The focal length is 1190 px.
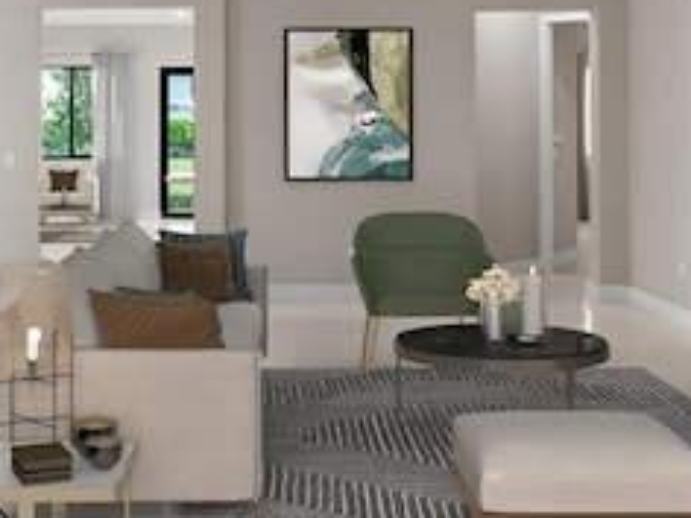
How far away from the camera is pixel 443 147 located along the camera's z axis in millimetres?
9531

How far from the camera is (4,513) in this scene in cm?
430

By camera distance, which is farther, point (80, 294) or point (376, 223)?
point (376, 223)

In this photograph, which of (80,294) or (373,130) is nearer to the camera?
(80,294)

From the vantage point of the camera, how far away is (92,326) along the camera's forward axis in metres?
4.18

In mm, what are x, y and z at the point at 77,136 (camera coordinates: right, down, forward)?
(-3727, -1712, 16334)

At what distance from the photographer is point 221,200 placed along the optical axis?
30.4ft

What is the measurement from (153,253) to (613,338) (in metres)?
3.26

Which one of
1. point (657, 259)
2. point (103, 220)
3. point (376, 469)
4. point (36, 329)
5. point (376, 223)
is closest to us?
point (36, 329)

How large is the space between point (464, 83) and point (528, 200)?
3.04m

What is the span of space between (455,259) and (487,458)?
3.36 m

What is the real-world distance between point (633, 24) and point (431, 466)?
5.53 m

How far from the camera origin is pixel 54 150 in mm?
16368

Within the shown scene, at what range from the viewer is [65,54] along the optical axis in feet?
52.8

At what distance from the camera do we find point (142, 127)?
1611cm

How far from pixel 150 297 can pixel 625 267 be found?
20.2 feet

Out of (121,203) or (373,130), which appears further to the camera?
(121,203)

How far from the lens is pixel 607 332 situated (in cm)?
828

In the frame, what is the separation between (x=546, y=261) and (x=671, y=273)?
3.35 metres

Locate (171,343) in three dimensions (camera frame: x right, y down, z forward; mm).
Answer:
(-609, 292, 4169)

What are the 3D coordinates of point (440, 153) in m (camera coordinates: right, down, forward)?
(0.76, -0.85, 9.54)

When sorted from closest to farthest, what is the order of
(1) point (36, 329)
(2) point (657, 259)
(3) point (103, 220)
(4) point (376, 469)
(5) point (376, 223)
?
(1) point (36, 329), (4) point (376, 469), (5) point (376, 223), (2) point (657, 259), (3) point (103, 220)

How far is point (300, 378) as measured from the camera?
661 cm
